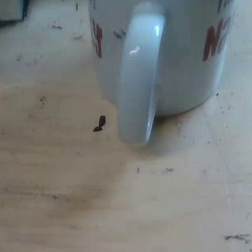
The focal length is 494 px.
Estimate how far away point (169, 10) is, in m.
0.235
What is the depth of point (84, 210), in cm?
27.3
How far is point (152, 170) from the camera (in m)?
0.282
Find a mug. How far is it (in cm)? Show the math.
Pixel: (183, 54)
Endpoints: (95, 59), (224, 59)
Span in pixels = 224 - 95 = 129 px
Real span: about 7.3 cm
Distance = focal length * real span / span in pixels = 494 * 7.3 / 129 = 28.0 cm
